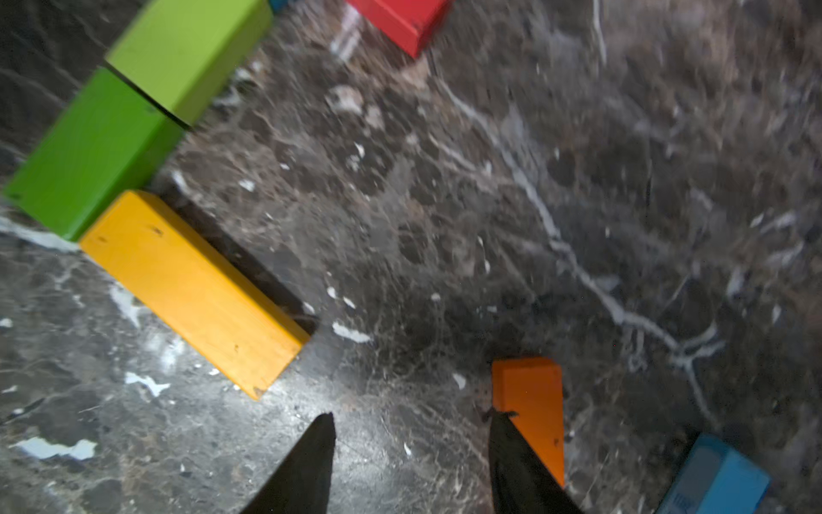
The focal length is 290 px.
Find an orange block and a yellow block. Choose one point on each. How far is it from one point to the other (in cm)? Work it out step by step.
Orange block: at (526, 381), depth ≈ 13.2 cm
Yellow block: at (147, 247), depth ≈ 11.5 cm
Offset in the image plane ≈ 16.9 cm
Depth offset = 13.2 - 11.5 = 1.7 cm
Total distance = √(offset in the image plane² + depth offset²) = √(16.9² + 1.7²) = 17.0 cm
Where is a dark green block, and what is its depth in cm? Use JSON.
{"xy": [107, 145], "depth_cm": 11.5}
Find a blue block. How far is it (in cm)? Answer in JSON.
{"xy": [720, 484], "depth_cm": 14.1}
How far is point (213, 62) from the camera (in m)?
0.119
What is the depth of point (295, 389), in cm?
13.6
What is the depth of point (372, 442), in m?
0.139
